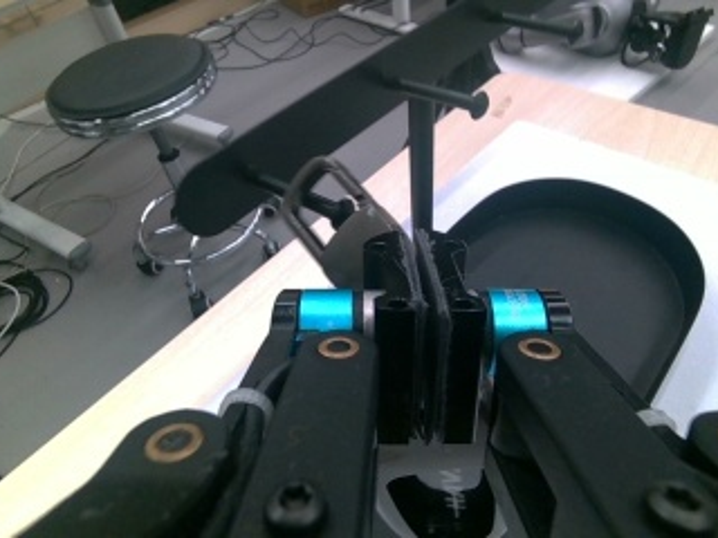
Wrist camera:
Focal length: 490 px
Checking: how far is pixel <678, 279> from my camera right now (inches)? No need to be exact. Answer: 12 in
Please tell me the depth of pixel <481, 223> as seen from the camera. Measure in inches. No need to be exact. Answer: 14 in
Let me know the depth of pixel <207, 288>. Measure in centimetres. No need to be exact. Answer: 121 cm
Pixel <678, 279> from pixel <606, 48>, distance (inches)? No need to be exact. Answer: 68 in
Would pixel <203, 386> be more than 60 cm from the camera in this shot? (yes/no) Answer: no
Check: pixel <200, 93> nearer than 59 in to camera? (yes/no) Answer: yes
